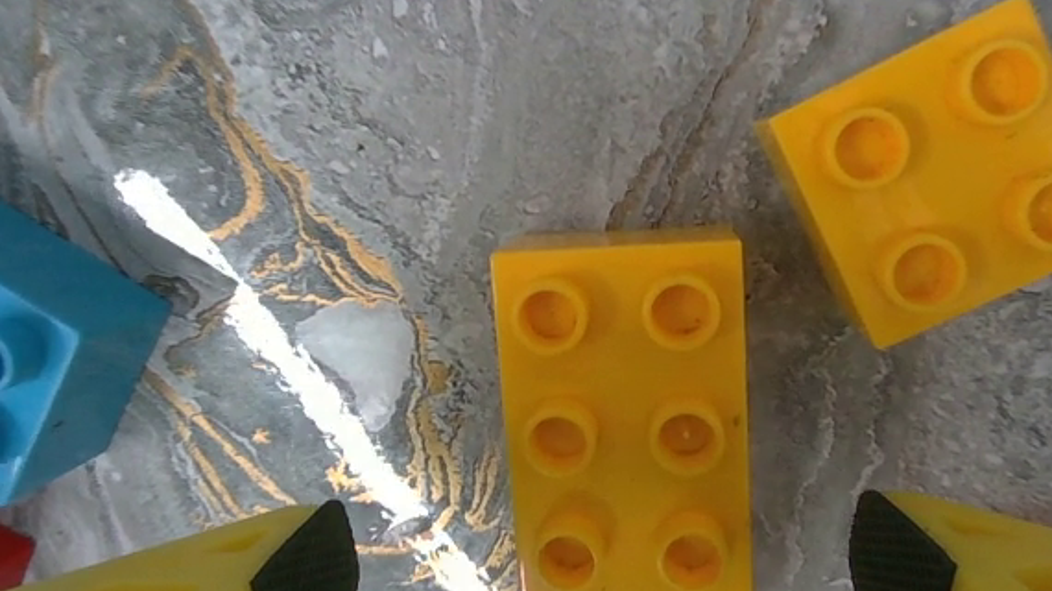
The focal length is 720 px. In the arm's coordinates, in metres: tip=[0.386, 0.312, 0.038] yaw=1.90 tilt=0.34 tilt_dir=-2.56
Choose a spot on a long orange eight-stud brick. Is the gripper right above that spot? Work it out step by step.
Long orange eight-stud brick: at (630, 460)
Going straight down, the gripper lands at: (601, 528)
Gap right in the picture ≈ 0.004 m
Gap up in the picture ≈ 0.009 m
Picture right, in the arm's axes = (cos(yaw), sin(yaw)) = (cos(1.90), sin(1.90)) = (-0.323, 0.946)
Picture up, in the arm's axes = (-sin(yaw), cos(yaw)) = (-0.946, -0.323)
Move = gap right × picture right + gap up × picture up = 0.004 × (-0.323, 0.946) + 0.009 × (-0.946, -0.323) = (-0.010, 0.001) m
Goal = tip + move = (0.386, 0.312) + (-0.010, 0.001) = (0.376, 0.313) m
Distance to move = √((-0.010)² + 0.001²) = 0.010 m
Lined up (within 0.02 m)? 0.010 < 0.02, so yes
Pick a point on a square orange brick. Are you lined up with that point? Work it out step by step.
Square orange brick: at (942, 192)
Going straight down, the gripper lands at: (601, 528)
Gap right in the picture ≈ 0.041 m
Gap up in the picture ≈ 0.043 m
Picture right, in the arm's axes = (cos(yaw), sin(yaw)) = (cos(1.90), sin(1.90)) = (-0.323, 0.946)
Picture up, in the arm's axes = (-sin(yaw), cos(yaw)) = (-0.946, -0.323)
Move = gap right × picture right + gap up × picture up = 0.041 × (-0.323, 0.946) + 0.043 × (-0.946, -0.323) = (-0.054, 0.025) m
Goal = tip + move = (0.386, 0.312) + (-0.054, 0.025) = (0.332, 0.337) m
Distance to move = √((-0.054)² + 0.025²) = 0.060 m
Lined up (within 0.02 m)? 0.060 ≥ 0.02, so no
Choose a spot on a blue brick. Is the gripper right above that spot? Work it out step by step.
Blue brick: at (56, 349)
Going straight down, the gripper lands at: (601, 528)
Gap right in the picture ≈ -0.076 m
Gap up in the picture ≈ 0.023 m
Picture right, in the arm's axes = (cos(yaw), sin(yaw)) = (cos(1.90), sin(1.90)) = (-0.323, 0.946)
Picture up, in the arm's axes = (-sin(yaw), cos(yaw)) = (-0.946, -0.323)
Move = gap right × picture right + gap up × picture up = -0.076 × (-0.323, 0.946) + 0.023 × (-0.946, -0.323) = (0.003, -0.079) m
Goal = tip + move = (0.386, 0.312) + (0.003, -0.079) = (0.389, 0.233) m
Distance to move = √(0.003² + (-0.079)²) = 0.079 m
Lined up (within 0.02 m)? 0.079 ≥ 0.02, so no
